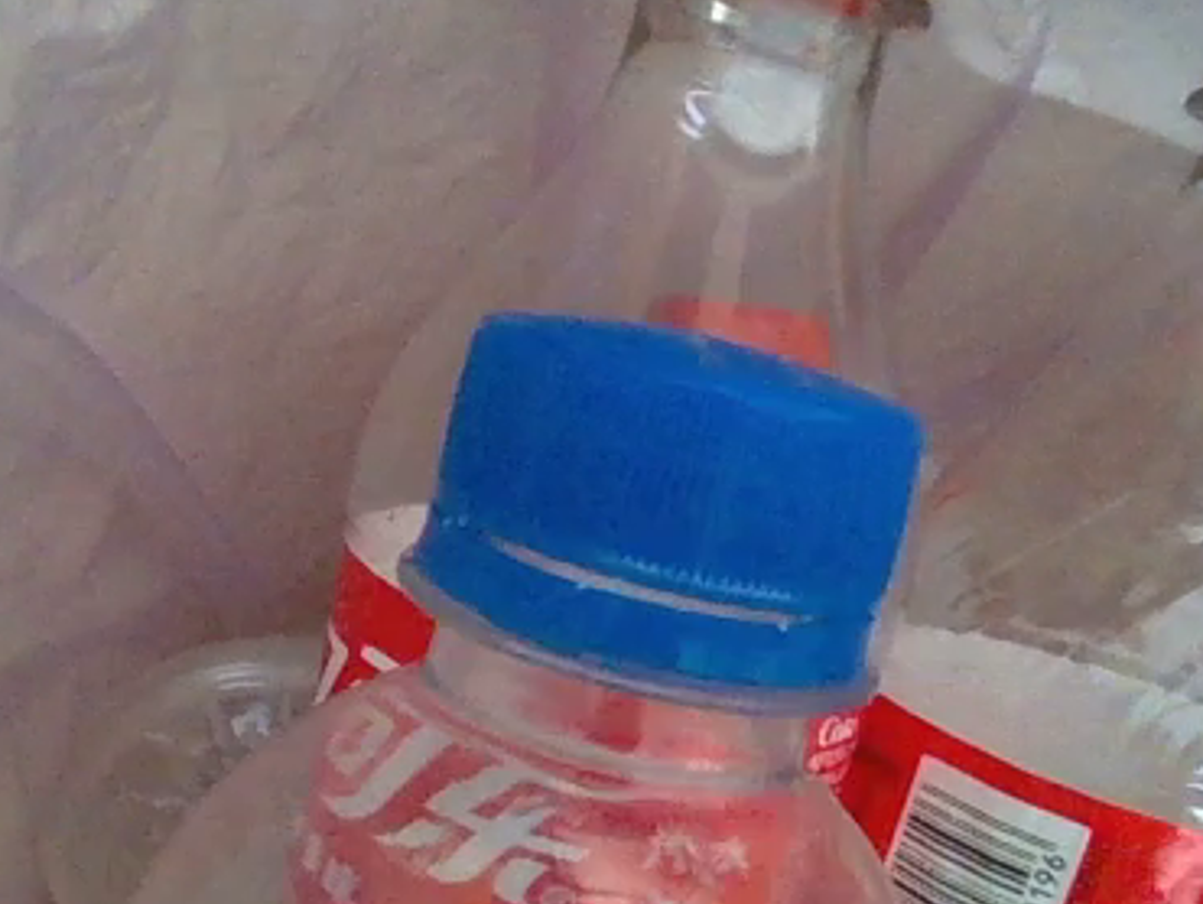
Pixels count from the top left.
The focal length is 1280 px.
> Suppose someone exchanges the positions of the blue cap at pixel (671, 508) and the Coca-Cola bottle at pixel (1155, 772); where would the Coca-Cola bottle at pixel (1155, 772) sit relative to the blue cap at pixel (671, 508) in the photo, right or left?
Left.
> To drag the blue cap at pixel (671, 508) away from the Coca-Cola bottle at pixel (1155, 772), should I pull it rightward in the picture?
No.
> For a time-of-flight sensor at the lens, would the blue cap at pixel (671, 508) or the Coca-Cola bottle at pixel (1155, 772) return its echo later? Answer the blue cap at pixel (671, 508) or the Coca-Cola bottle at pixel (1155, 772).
The Coca-Cola bottle.
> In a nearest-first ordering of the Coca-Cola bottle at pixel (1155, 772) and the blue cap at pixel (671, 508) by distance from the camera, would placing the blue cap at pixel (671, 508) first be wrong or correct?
Correct.
